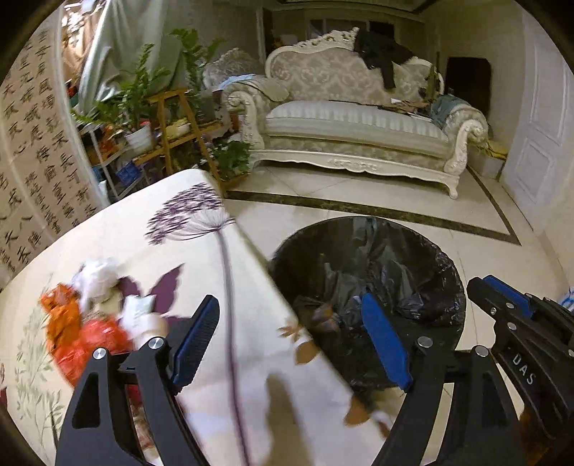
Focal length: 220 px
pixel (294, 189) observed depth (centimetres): 142.3
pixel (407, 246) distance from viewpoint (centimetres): 33.0
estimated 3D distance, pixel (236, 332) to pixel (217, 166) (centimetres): 135.0
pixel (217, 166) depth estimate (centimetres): 130.8
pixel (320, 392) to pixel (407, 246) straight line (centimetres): 29.1
